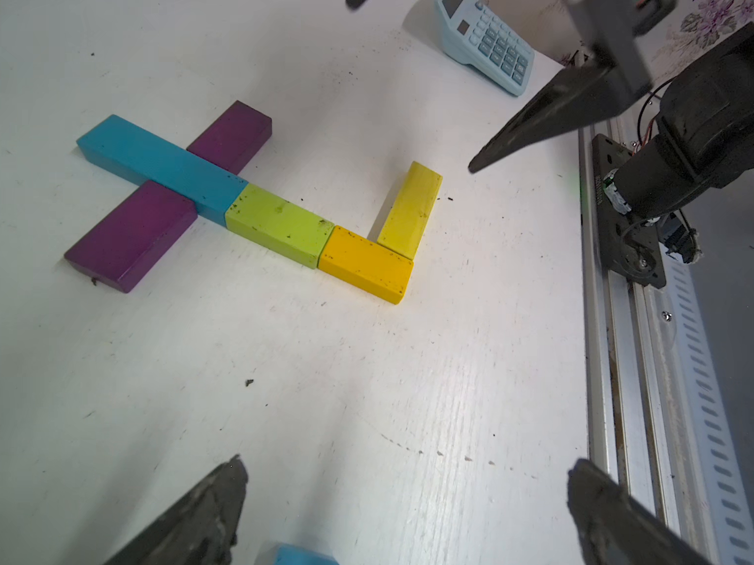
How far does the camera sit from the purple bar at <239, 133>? Approximately 23.4 cm.
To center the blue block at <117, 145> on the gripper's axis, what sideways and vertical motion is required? It's 17.4 cm left and 7.1 cm up in the gripper's frame.
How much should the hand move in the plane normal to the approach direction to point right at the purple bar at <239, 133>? In the tool frame, pointing the fingers straight at the purple bar at <239, 133> calls for a shift of 11.7 cm left and 7.5 cm up.
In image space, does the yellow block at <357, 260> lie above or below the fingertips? The yellow block at <357, 260> appears above the fingertips in the image.
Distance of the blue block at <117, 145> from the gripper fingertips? It measures 24.2 cm.
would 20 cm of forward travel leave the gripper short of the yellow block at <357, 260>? No.
